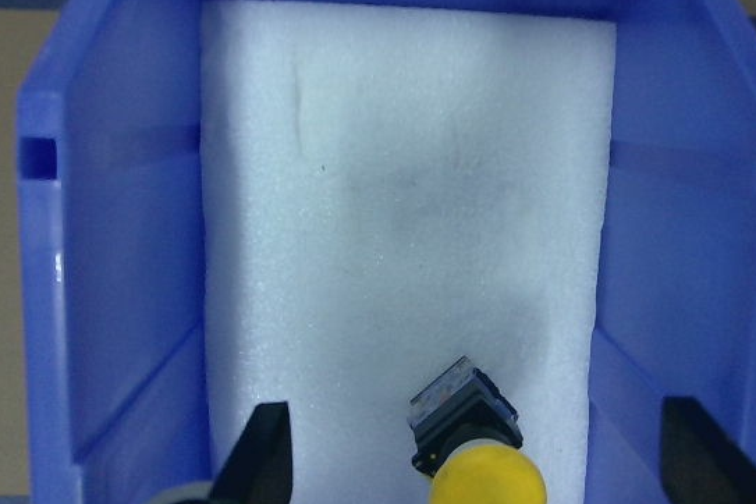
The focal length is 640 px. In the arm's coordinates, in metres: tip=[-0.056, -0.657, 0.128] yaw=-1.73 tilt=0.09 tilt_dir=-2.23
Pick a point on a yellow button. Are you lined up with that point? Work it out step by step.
Yellow button: at (487, 482)
Where the gripper would land: (432, 294)
Offset right in the picture ~ 0.009 m
Offset up in the picture ~ -0.034 m
Picture right, in the arm's axes = (cos(yaw), sin(yaw)) = (cos(-1.73), sin(-1.73)) = (-0.159, -0.987)
Picture up, in the arm's axes = (-sin(yaw), cos(yaw)) = (0.987, -0.159)
Move = offset right * picture right + offset up * picture up = 0.009 * (-0.159, -0.987) + (-0.034) * (0.987, -0.159) = (-0.035, -0.003) m
Target = tip + move = (-0.056, -0.657) + (-0.035, -0.003) = (-0.091, -0.660) m
Distance to move = sqrt((-0.035)**2 + (-0.003)**2) = 0.035 m
Lined up (within 0.02 m)? 0.035 >= 0.02, so no
